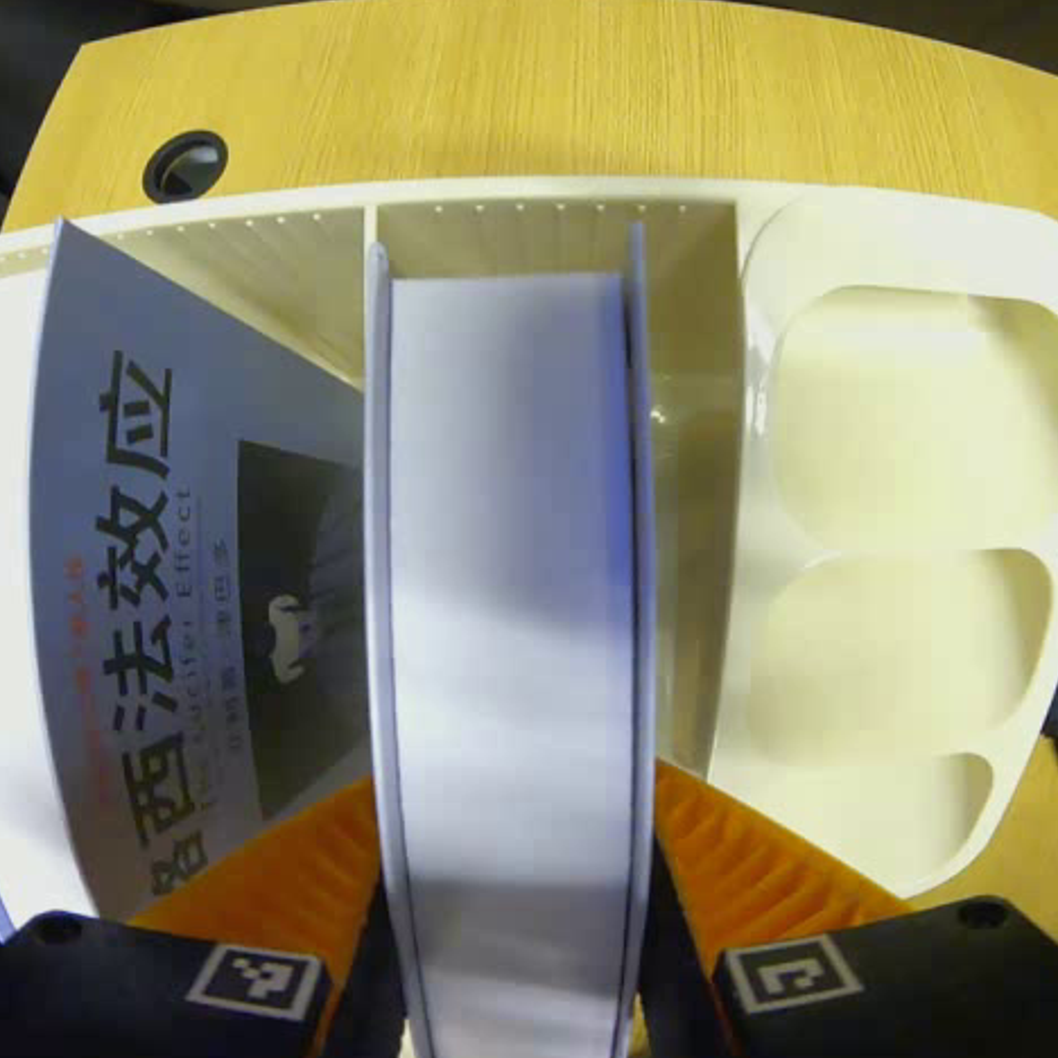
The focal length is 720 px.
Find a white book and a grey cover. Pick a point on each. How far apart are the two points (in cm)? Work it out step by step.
White book: pixel (512, 595), depth ≈ 9.8 cm
Grey cover: pixel (150, 595), depth ≈ 11.4 cm
Gap in the image plane ≈ 6.6 cm
Depth gap = 11.4 - 9.8 = 1.6 cm
Straight-line distance = sqrt(gap in the image plane^2 + depth gap^2) = sqrt(6.6^2 + 1.6^2) = 6.8 cm
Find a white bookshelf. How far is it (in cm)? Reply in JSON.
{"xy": [921, 392], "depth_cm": 13.8}
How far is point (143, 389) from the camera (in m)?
0.114
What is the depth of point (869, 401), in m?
0.138
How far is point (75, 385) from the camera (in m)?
0.094
